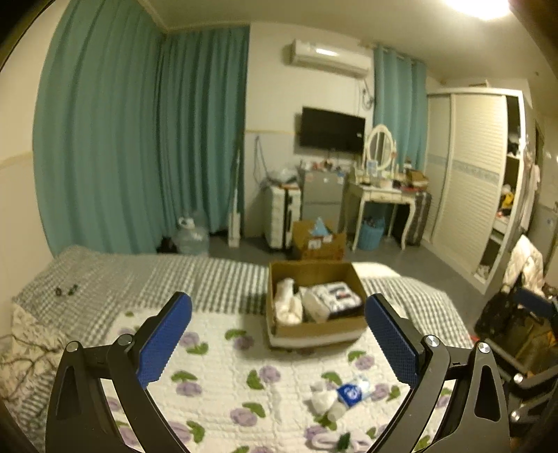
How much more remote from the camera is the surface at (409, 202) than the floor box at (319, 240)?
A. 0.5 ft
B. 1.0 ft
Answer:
B
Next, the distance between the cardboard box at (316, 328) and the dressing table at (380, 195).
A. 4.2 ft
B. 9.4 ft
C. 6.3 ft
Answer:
C
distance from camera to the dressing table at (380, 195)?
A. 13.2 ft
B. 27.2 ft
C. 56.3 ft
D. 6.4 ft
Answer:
D
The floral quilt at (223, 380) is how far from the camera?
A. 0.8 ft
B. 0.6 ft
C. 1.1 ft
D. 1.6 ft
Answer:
C
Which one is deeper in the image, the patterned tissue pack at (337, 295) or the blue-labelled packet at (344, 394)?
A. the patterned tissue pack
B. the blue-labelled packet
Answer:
A
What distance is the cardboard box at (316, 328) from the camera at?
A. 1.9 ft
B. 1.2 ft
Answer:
B
